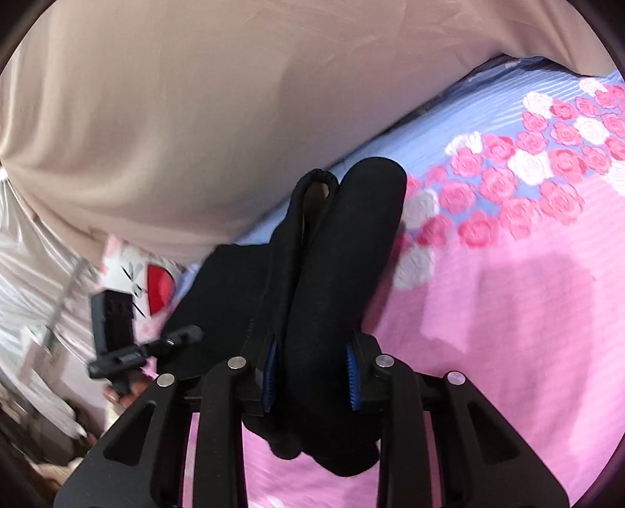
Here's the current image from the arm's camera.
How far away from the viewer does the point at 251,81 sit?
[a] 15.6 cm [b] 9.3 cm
a
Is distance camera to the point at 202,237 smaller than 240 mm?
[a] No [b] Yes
a
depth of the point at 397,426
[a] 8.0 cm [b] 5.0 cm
b
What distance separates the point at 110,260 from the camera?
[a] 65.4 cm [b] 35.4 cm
a
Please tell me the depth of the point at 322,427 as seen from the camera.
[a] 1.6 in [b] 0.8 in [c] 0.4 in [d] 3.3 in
d
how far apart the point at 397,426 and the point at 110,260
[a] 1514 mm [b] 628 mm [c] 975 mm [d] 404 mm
c
